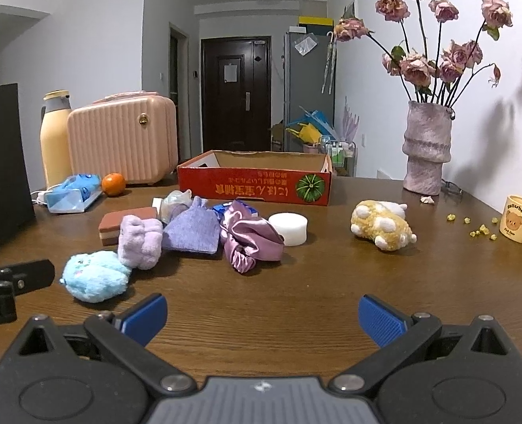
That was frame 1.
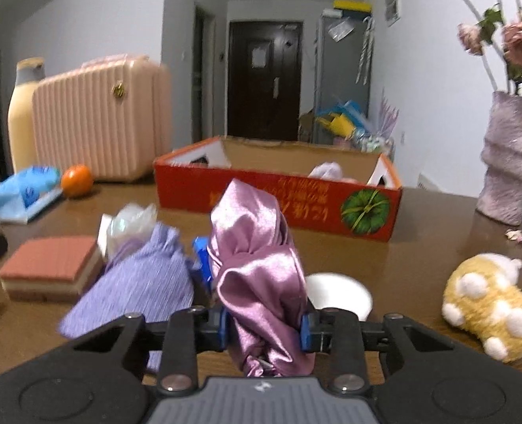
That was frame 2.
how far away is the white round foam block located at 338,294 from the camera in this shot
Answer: Maybe 0.201 m.
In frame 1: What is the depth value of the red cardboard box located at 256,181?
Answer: It's about 0.603 m away.
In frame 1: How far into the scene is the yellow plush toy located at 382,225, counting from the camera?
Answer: About 0.400 m from the camera.
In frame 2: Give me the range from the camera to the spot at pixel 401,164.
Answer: The spot at pixel 401,164 sits about 1.722 m away.
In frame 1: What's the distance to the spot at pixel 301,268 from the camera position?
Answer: The depth is 0.374 m.
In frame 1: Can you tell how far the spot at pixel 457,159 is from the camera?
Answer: It's about 0.811 m away.
